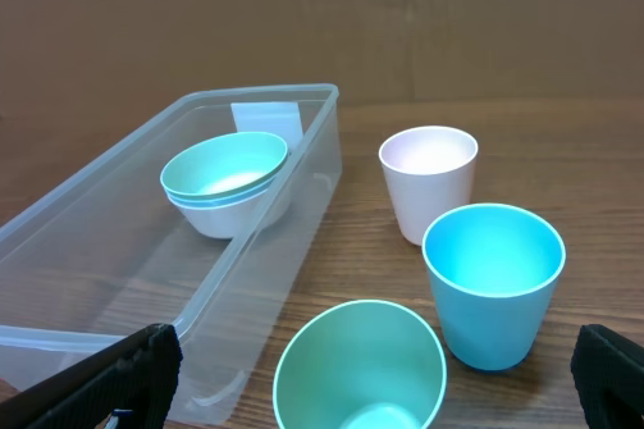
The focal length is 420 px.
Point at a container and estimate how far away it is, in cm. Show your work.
Location: (99, 267)
Endpoints: (60, 184), (288, 289)
Span in pixels = sqrt((288 - 60)^2 + (289 - 184)^2) = 251 px
True span: about 19.9 cm
Distance = focal length * true span / span in pixels = 420 * 19.9 / 251 = 33.3 cm
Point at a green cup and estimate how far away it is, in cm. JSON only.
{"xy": [361, 377], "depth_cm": 23.1}
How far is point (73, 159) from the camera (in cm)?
61.3
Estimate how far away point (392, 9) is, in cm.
55.1
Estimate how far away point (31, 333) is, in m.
0.202
